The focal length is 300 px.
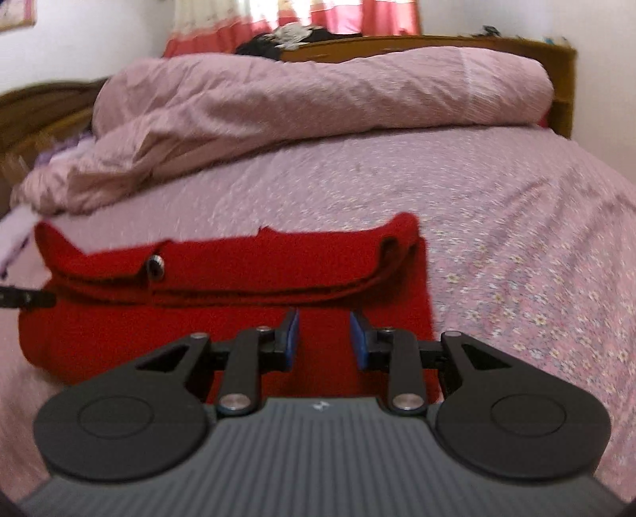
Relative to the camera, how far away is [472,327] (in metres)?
0.195

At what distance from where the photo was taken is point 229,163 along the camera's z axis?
0.615m

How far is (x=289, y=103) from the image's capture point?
0.559 metres

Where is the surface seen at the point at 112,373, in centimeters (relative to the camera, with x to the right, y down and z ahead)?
(-5.3, 3.3, 5.6)

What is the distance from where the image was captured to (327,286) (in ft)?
0.599

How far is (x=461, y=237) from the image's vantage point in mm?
280

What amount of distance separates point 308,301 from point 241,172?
1.437 feet

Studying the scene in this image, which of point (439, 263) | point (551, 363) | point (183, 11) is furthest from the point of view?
point (183, 11)

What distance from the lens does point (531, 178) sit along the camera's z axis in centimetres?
35.1

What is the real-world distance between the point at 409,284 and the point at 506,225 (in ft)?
0.570

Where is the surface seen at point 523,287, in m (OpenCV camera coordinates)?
(0.174, 0.036, 0.211)

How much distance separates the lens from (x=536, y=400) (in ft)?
0.153

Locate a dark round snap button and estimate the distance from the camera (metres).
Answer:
(155,266), 0.197 metres

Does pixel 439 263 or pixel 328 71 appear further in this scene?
pixel 328 71

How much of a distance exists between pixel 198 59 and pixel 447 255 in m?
1.186

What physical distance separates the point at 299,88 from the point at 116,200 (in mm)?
522

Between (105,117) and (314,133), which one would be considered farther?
(105,117)

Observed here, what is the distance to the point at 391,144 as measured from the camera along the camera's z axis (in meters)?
0.535

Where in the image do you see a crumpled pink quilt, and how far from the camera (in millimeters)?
(318, 100), 554 millimeters
